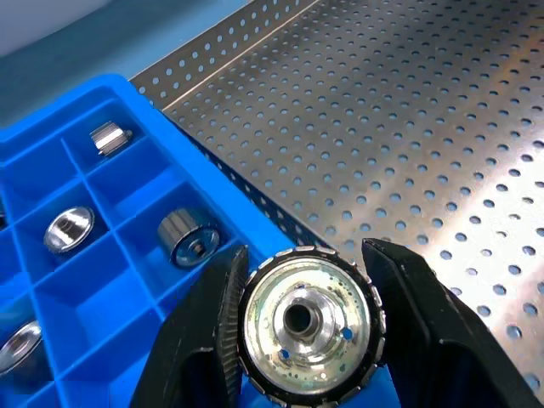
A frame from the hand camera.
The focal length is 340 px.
The camera is separated from the metal roller at (306, 319) by 0.080 metres.
The surface at (287, 269) appears at a camera distance of 0.087 metres.
Of the surface at (5, 321) and the surface at (255, 228), the shallower in depth is the surface at (255, 228).
The camera sees the surface at (320, 204) at a depth of 0.243 metres.
